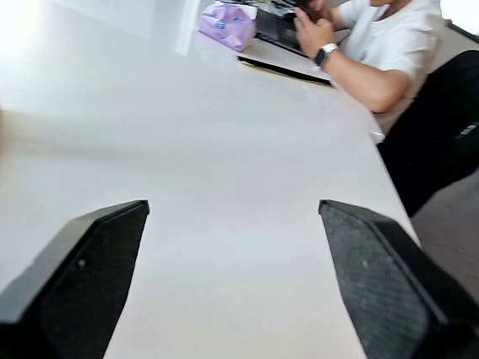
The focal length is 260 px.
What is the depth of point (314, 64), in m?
0.70
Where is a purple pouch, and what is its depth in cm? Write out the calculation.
Position in the image: (225, 22)
Endpoints: (205, 10), (253, 37)
Apparent span = √((253 − 205)² + (37 − 10)²) = 55 px
Actual span ≈ 11.4 cm
Depth = focal length × actual span / apparent span = 260 × 11.4 / 55 = 53.9 cm
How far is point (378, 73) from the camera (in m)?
0.62
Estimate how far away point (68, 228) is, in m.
0.07
